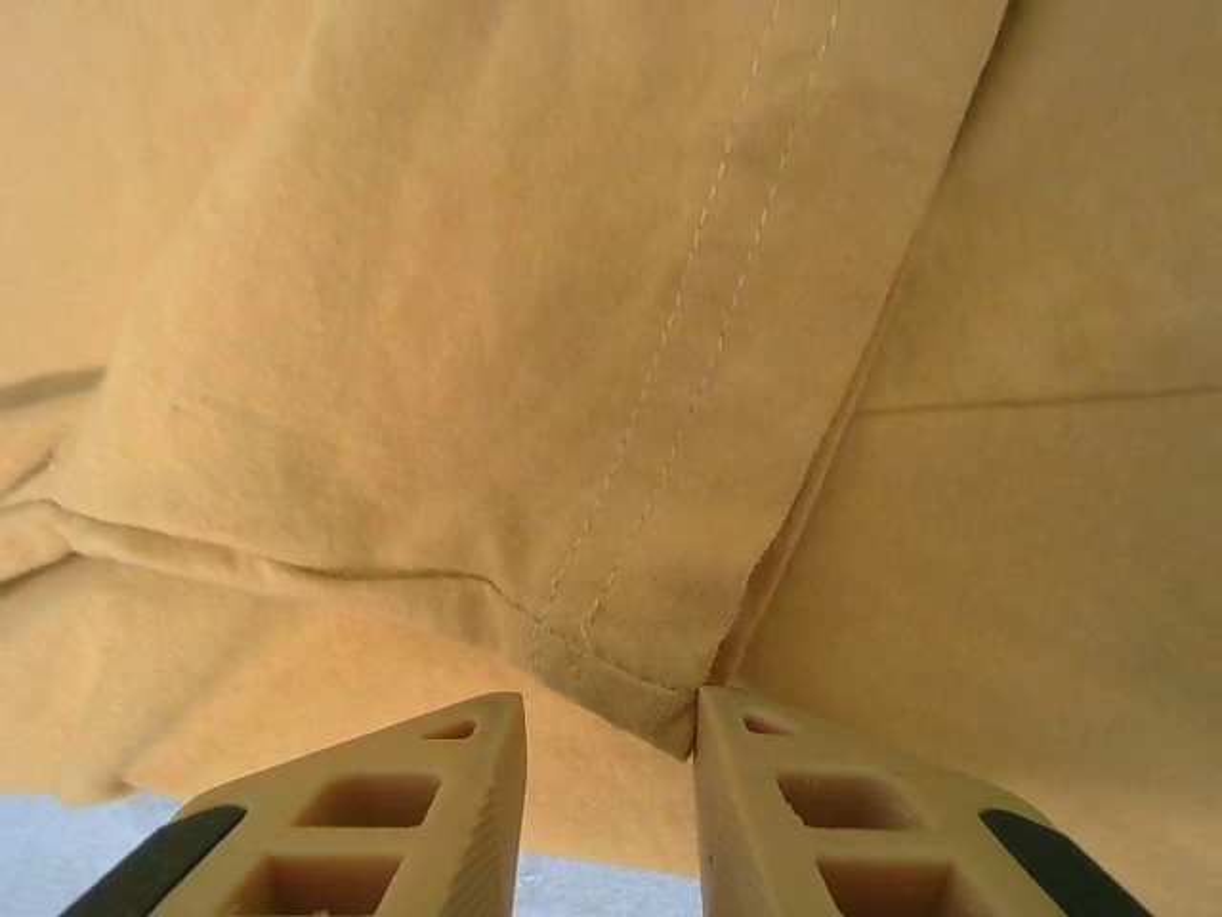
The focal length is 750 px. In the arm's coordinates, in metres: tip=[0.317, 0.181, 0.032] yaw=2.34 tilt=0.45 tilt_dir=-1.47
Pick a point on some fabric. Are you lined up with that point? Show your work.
Fabric: at (468, 409)
Where the gripper would land: (619, 714)
Offset right in the image: about -0.020 m
Offset up in the image: about 0.039 m
Image right, in the arm's axes = (cos(yaw), sin(yaw)) = (cos(2.34), sin(2.34)) = (-0.696, 0.718)
Image up, in the arm's axes = (-sin(yaw), cos(yaw)) = (-0.718, -0.696)
Move = offset right * image right + offset up * image up = -0.020 * (-0.696, 0.718) + 0.039 * (-0.718, -0.696) = (-0.014, -0.042) m
Target = tip + move = (0.317, 0.181) + (-0.014, -0.042) = (0.303, 0.139) m
Distance to move = sqrt((-0.014)^2 + (-0.042)^2) = 0.044 m
Lined up (within 0.02 m)? 0.044 >= 0.02, so no
